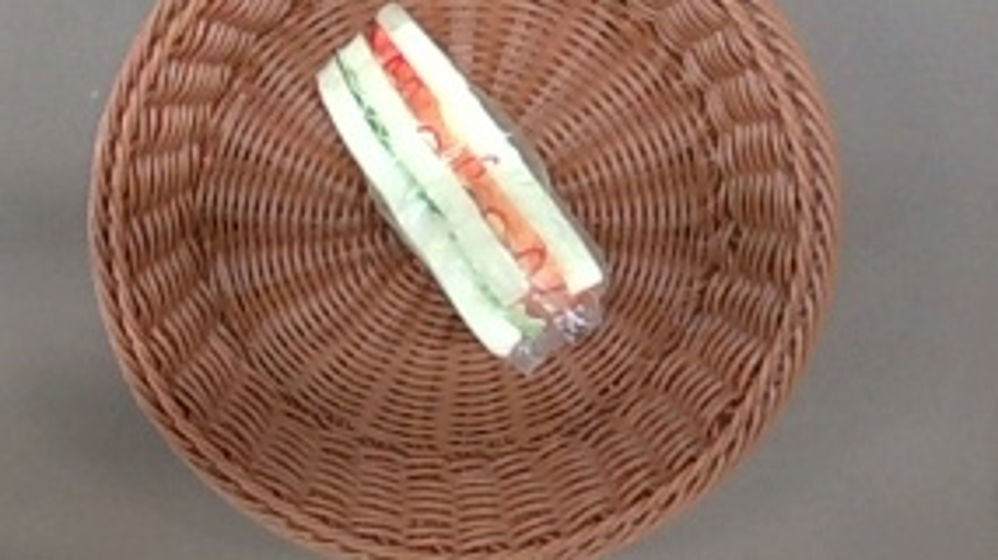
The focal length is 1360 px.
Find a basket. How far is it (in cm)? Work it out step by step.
Position in the image: (204, 421)
Opposite edges: (89, 213), (838, 213)
Apparent span = 838 - 89 = 749 px
Physical span ~ 29.2 cm
Depth = focal length * physical span / apparent span = 1360 * 29.2 / 749 = 53.0 cm
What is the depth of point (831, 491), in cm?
61.2
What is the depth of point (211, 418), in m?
0.57
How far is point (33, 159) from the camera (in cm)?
59.0
